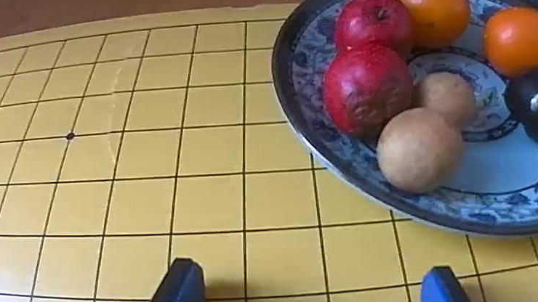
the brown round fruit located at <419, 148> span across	2.5 centimeters
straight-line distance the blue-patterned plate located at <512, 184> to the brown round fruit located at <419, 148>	4.5 centimeters
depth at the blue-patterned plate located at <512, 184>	14.5 centimeters
